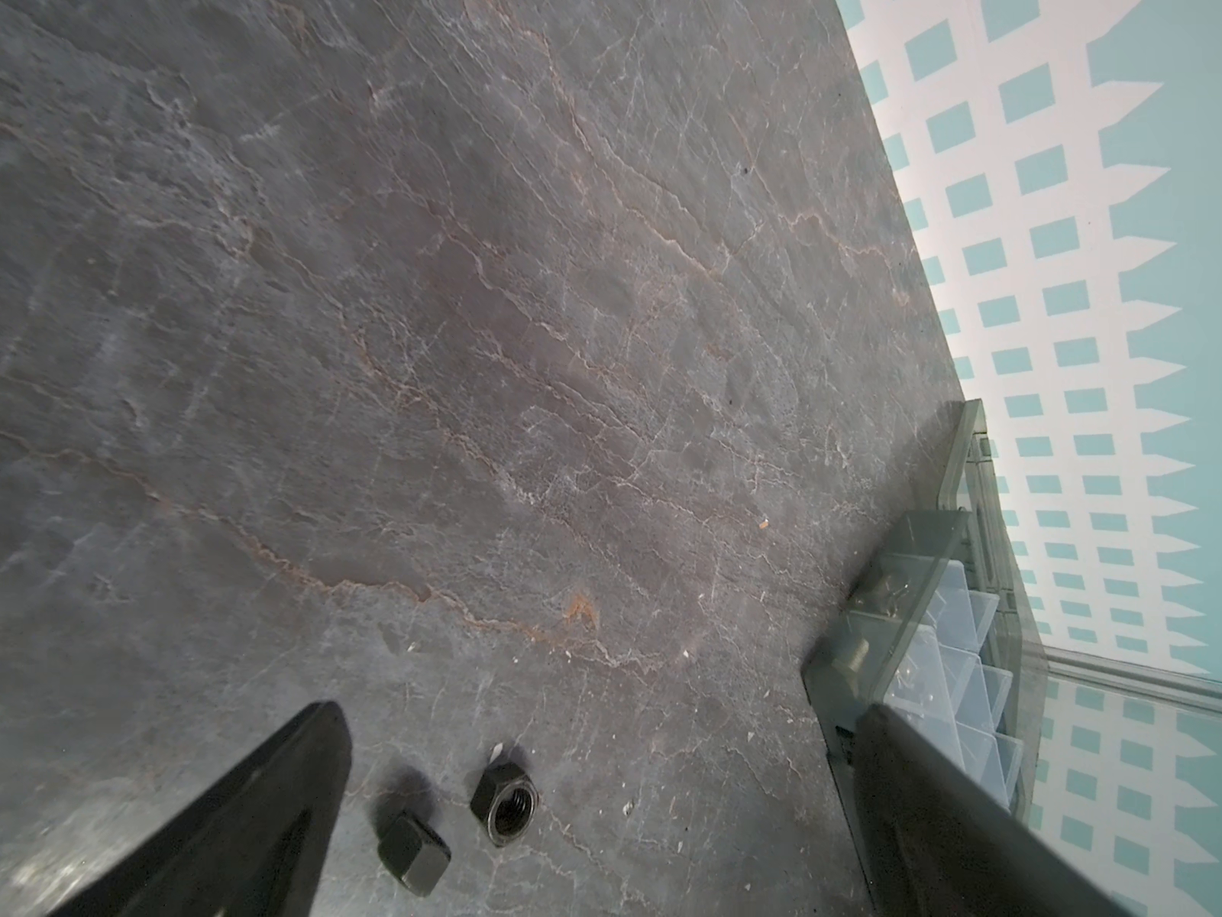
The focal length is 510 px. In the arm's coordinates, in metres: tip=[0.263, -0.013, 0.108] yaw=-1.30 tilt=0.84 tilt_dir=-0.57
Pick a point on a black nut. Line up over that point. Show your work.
Black nut: at (505, 797)
Spot straight below the gripper: (397, 620)
Error right in the image ≈ 0.040 m
Error up in the image ≈ -0.067 m
Image right, in the arm's axes = (cos(yaw), sin(yaw)) = (cos(-1.30), sin(-1.30)) = (0.267, -0.964)
Image up, in the arm's axes = (-sin(yaw), cos(yaw)) = (0.964, 0.267)
Move = error right · image right + error up · image up = 0.040 · (0.267, -0.964) + (-0.067) · (0.964, 0.267) = (-0.054, -0.056) m
New position = tip + move = (0.263, -0.013) + (-0.054, -0.056) = (0.209, -0.069) m
Length of the move = √((-0.054)² + (-0.056)²) = 0.078 m
Lined up to begin with (within 0.02 m)? 0.078 ≥ 0.02, so no
